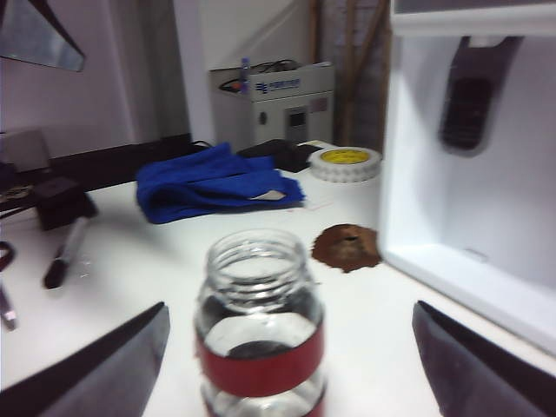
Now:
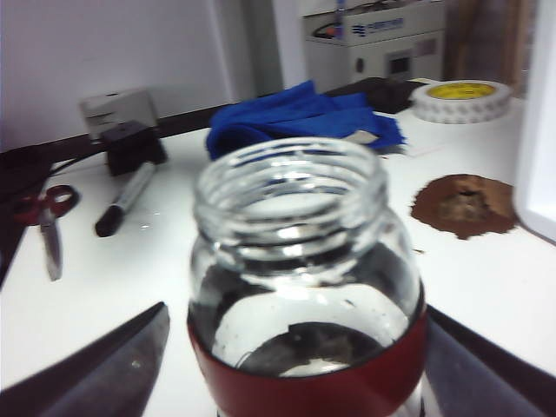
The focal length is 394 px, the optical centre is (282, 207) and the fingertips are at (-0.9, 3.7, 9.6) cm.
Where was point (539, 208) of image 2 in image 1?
[394, 249]
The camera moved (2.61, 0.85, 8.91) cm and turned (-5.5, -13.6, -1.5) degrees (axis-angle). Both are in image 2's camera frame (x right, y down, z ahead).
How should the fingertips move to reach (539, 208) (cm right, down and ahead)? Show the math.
Same point in image 1: (394, 249)
Lens distortion: small
Without the rotation = (394, 249) rotated by (5.5, 13.6, 1.5) degrees = (503, 218)
Parallax in x = 503 - 539 = -36 px
Pixels from centre = 503 - 282 = 221 px
Depth = (focal length * move right - pixels from centre * move ahead) / parallax = (394 * 2.61 - 221 * 8.91) / (-36) = (1028.34 - 1969.11) / (-36) = -940.77 / (-36) = 26.1 cm
Right of the camera = (x - centre x) * depth / focal length = (539 - 282) * 26.1 / 394 = 17.0 cm
Down from the camera = (y - centre y) * depth / focal length = (208 - 207) * 26.1 / 394 = 0.1 cm
Offset = (right, down, depth) - fingertips = (17.0, 0.1, 26.1) - (-0.9, 3.7, 9.6) = (17.9, -3.6, 16.5) cm
Is that point where the fingertips would close? no
